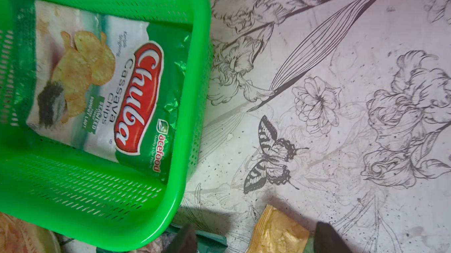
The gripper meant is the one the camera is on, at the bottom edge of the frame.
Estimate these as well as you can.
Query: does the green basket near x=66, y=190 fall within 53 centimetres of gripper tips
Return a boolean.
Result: True
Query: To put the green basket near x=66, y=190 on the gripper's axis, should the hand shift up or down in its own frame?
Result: Down
